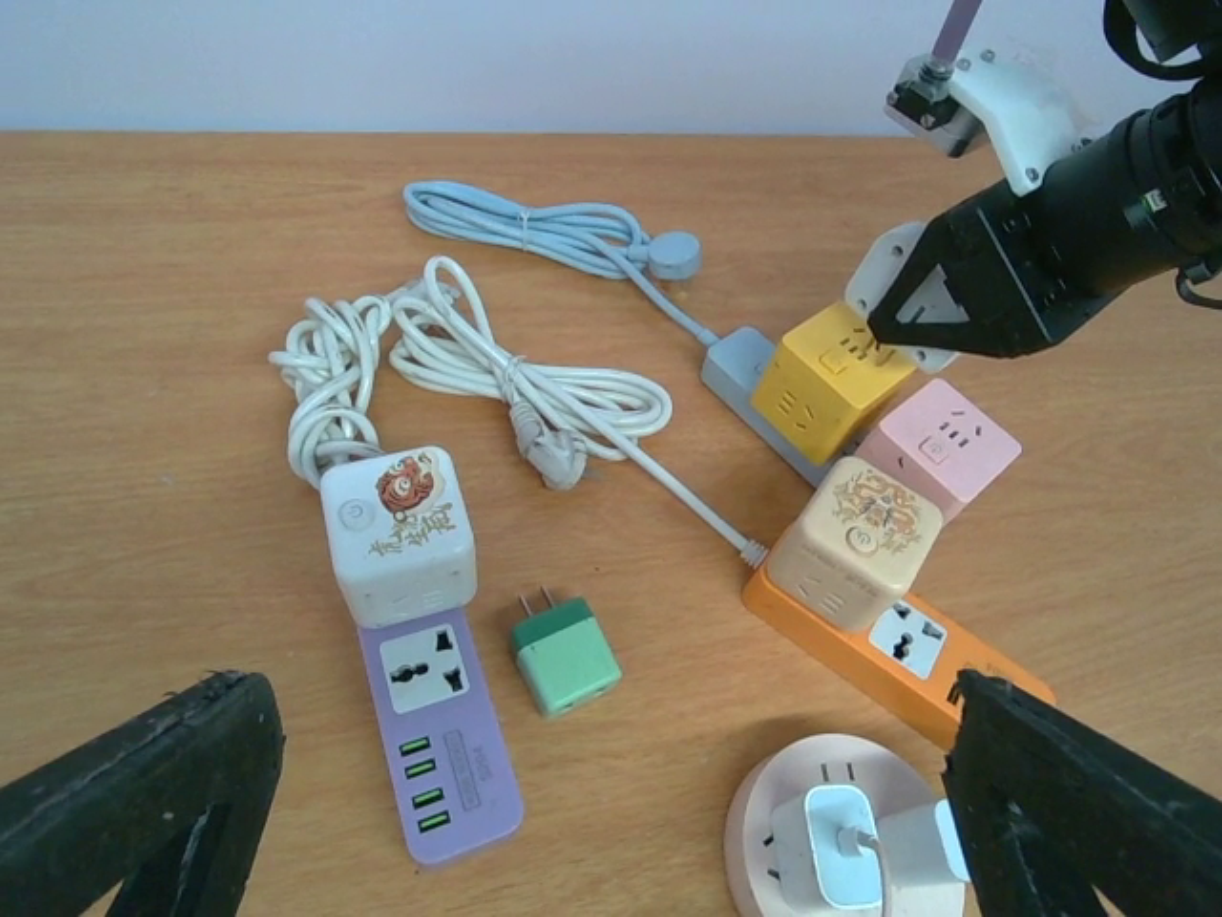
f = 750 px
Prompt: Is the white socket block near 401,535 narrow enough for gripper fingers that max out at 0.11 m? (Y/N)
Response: Y.

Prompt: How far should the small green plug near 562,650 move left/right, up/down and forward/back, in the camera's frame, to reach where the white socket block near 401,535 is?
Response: 0.062 m left, 0.060 m up, 0.050 m back.

